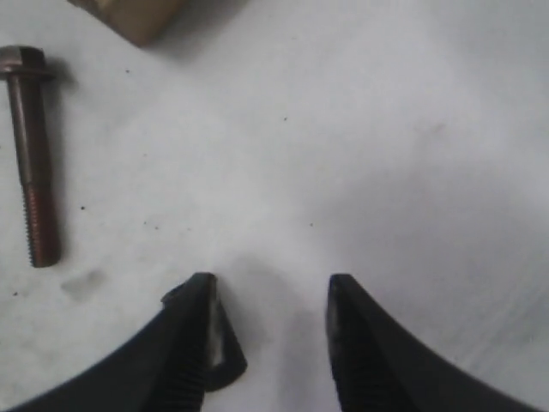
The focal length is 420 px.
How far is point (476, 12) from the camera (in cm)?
15.6
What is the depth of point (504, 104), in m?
0.157
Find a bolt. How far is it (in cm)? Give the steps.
Pixel: (23, 69)
Opposite edges: (21, 46), (57, 260)
Size in pixels = sqrt((57 - 21)^2 + (260 - 46)^2) = 217 px
True size ≈ 7.4 cm
Depth = focal length * true size / size in pixels = 420 * 7.4 / 217 = 14.3 cm
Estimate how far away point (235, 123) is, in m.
0.156
